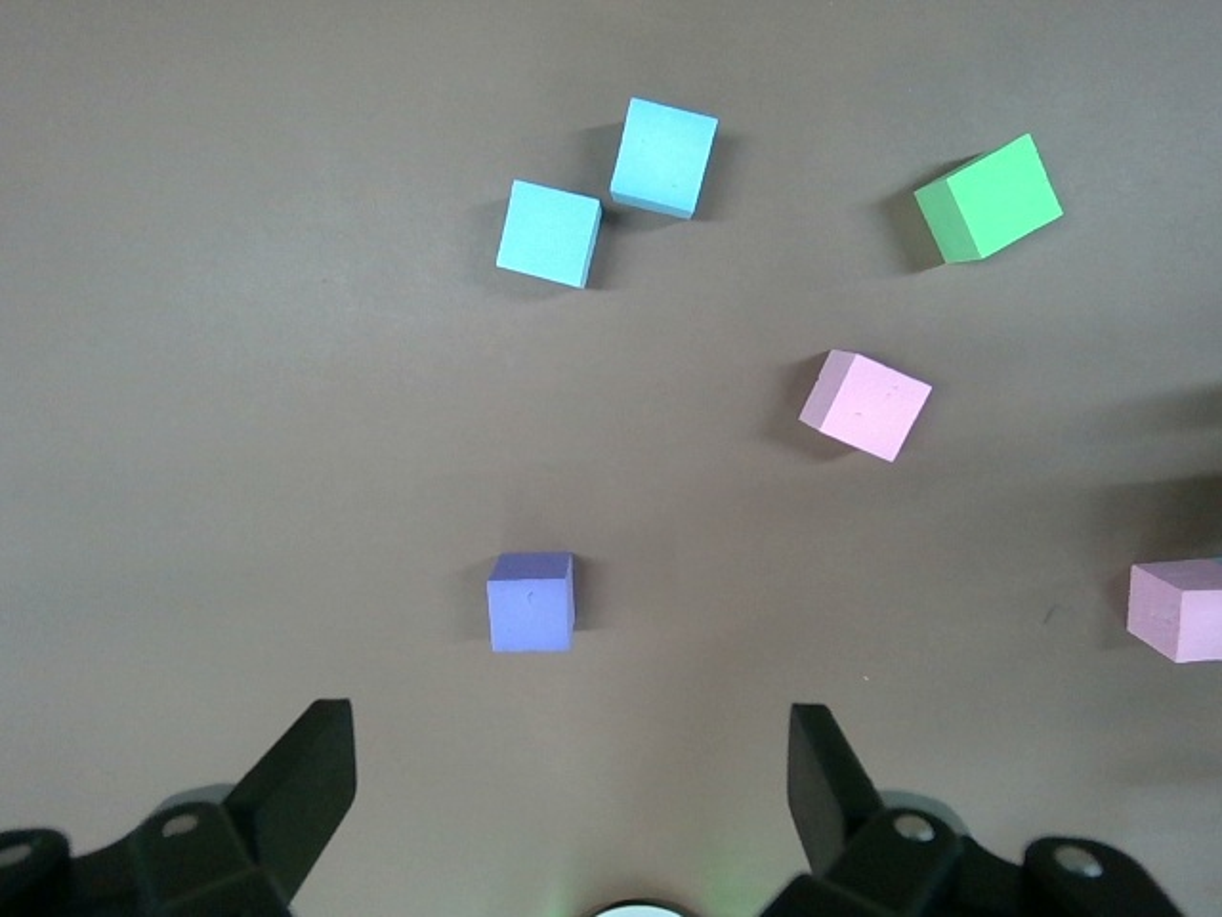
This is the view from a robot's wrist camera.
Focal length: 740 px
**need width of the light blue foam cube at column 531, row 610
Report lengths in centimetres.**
about 6.4 cm

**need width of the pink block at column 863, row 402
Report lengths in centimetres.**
about 7.6 cm

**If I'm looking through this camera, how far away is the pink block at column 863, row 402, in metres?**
about 0.522 m

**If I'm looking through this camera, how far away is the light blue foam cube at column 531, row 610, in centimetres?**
about 56.6 cm

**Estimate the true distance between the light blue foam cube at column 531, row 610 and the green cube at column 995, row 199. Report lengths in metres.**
about 0.436 m

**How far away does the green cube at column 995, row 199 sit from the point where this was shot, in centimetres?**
about 49.2 cm

